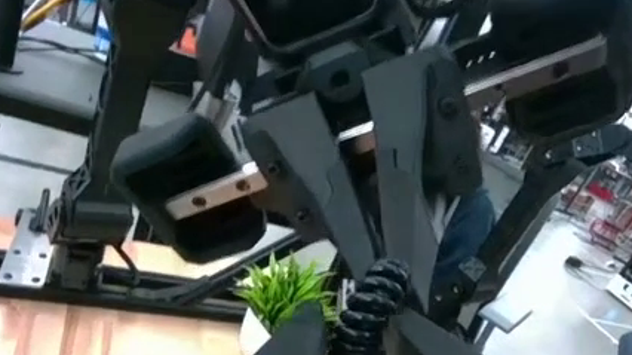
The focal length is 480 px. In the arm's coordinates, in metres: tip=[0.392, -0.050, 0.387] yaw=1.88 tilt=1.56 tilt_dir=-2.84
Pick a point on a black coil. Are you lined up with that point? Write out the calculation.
Black coil: pixel (373, 303)
Where the gripper would land, going straight down: (364, 325)
Offset right in the image ≈ -0.001 m
Offset up in the image ≈ -0.004 m
Image right, in the arm's axes = (cos(yaw), sin(yaw)) = (cos(1.88), sin(1.88)) = (-0.304, 0.953)
Image up, in the arm's axes = (-sin(yaw), cos(yaw)) = (-0.953, -0.304)
Move = offset right · image right + offset up · image up = -0.001 · (-0.304, 0.953) + (-0.004) · (-0.953, -0.304) = (0.004, 0.000) m
Goal = tip + move = (0.392, -0.050) + (0.004, 0.000) = (0.396, -0.050) m
Length of the move = √(0.004² + 0.000²) = 0.004 m
Lined up (within 0.02 m)? 0.004 < 0.02, so yes
